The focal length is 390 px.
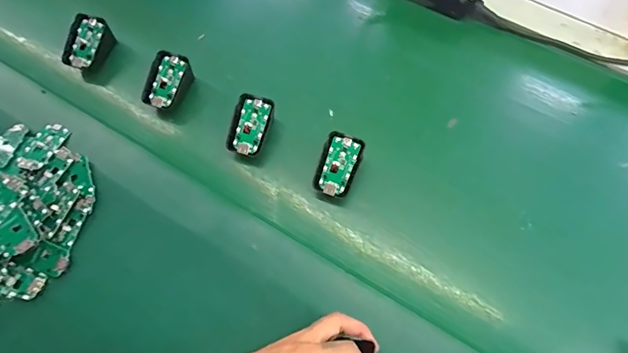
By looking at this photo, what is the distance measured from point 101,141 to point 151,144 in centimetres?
6.1

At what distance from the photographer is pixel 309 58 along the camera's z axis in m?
0.603

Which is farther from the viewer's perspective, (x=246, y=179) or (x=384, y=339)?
(x=246, y=179)

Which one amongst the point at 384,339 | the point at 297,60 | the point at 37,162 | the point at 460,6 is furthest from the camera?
the point at 297,60

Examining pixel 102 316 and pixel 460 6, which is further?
pixel 460 6

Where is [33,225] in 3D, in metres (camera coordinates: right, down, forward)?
(-0.294, 0.051, 0.427)

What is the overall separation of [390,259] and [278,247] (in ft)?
0.400

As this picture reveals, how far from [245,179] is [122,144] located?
159 millimetres

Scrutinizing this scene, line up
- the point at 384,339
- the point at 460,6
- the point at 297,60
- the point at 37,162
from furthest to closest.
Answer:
the point at 297,60
the point at 460,6
the point at 37,162
the point at 384,339

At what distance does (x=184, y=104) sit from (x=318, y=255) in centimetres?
25.4

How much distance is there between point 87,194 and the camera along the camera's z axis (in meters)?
0.444

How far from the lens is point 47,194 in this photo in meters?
0.444

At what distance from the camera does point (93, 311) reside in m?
0.415

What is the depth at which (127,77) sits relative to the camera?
547mm

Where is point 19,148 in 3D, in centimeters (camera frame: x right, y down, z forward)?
(-33.5, -3.3, 46.0)

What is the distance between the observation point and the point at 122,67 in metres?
0.539

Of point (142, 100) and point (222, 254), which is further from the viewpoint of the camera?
point (142, 100)

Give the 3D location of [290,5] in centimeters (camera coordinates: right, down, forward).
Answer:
(-3.5, -26.3, 59.3)

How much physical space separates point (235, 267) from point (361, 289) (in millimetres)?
135

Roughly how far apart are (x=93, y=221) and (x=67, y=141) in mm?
110

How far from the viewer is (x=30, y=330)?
413mm

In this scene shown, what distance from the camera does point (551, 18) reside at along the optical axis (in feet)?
1.641

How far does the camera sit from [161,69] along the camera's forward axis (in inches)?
18.96
